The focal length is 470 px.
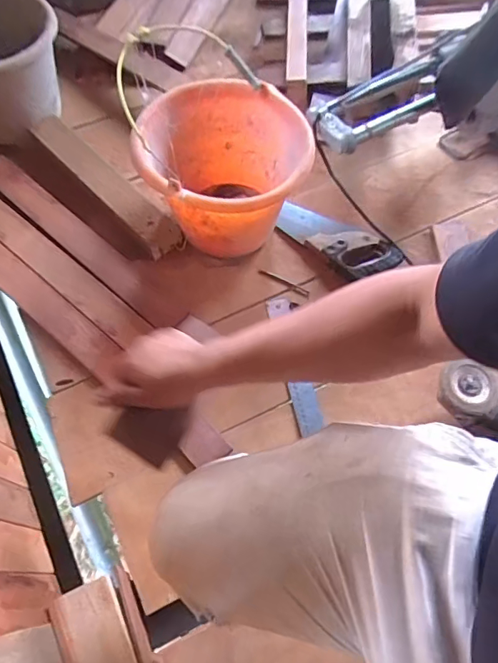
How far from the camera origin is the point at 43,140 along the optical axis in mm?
1000

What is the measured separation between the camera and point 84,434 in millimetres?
738

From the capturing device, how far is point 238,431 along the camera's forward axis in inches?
29.40

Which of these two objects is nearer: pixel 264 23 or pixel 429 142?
pixel 429 142

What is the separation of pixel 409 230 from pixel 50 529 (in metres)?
0.88

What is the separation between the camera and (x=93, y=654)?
0.52 metres

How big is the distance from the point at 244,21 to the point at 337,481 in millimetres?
1305

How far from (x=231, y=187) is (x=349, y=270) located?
304 mm

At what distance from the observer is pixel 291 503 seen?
0.40 m

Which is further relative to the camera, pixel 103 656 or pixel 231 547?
pixel 103 656

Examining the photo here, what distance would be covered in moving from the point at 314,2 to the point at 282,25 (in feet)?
0.51

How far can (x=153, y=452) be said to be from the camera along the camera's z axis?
1.641 feet

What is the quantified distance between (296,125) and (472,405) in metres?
0.52

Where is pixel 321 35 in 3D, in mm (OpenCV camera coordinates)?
(178, -732, 1260)

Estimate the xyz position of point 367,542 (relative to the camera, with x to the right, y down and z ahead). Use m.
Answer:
(0.098, 0.175, 0.375)

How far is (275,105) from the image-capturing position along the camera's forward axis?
0.82 m

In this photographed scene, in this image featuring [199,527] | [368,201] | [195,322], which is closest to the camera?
[199,527]

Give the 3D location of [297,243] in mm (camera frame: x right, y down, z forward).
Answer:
(92, -165, 922)

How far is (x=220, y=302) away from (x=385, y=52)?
663mm

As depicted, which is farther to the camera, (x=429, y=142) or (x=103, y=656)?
(x=429, y=142)

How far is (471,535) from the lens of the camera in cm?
36.8

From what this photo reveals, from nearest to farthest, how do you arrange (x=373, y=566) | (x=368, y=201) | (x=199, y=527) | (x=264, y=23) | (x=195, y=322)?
(x=373, y=566)
(x=199, y=527)
(x=195, y=322)
(x=368, y=201)
(x=264, y=23)

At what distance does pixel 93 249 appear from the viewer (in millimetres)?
900
